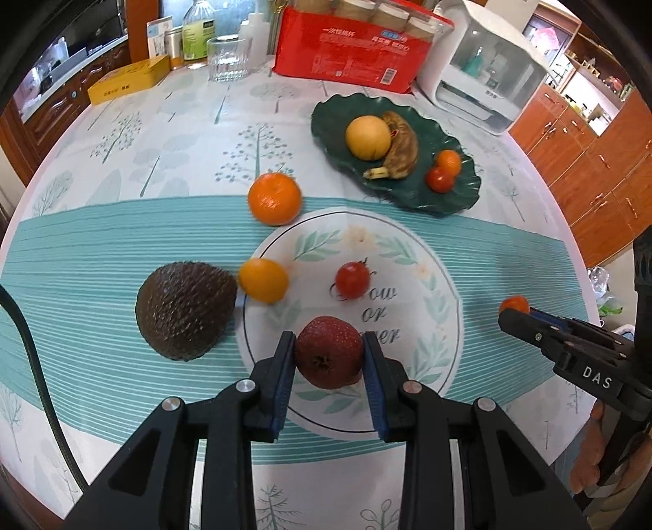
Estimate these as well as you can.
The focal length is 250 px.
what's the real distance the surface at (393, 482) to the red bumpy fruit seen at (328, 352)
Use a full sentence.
The straight-line distance between the surface at (393, 482) and the red bumpy fruit seen at (328, 352) is 15.0 cm.
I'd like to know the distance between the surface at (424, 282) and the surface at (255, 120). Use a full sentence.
The surface at (255, 120) lies at a distance from the surface at (424, 282) of about 29.0 cm.
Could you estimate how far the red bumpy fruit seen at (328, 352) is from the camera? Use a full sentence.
The red bumpy fruit seen at (328, 352) has a depth from the camera of 10.1 cm.
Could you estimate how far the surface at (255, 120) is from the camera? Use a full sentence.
The distance between the lens and the surface at (255, 120) is 27.9 cm.
